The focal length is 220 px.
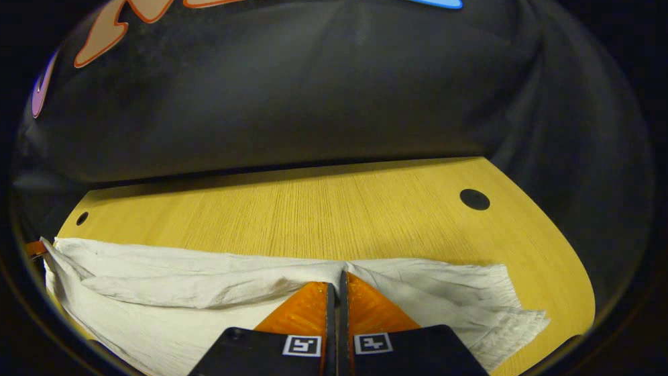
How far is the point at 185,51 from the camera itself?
0.522ft

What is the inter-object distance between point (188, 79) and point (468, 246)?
42.4 cm

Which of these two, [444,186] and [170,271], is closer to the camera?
[170,271]

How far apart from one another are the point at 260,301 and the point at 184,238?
16.2cm

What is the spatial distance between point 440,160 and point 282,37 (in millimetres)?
374

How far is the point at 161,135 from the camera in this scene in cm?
22.8

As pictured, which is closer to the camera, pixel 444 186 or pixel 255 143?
pixel 255 143

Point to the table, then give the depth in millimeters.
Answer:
[334,213], 285 millimeters

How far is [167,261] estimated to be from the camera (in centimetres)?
18.6

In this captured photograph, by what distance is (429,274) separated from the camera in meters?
0.18

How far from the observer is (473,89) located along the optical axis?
0.915ft

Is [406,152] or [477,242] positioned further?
[406,152]

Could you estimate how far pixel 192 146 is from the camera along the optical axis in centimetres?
25.8

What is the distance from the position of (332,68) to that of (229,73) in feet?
0.42

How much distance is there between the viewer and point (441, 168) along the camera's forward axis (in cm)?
37.5

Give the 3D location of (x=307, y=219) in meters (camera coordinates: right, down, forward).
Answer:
(-0.034, 0.046, 0.276)

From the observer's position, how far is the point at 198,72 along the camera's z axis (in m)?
0.19

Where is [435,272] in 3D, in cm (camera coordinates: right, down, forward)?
(10.2, 9.6, 18.5)
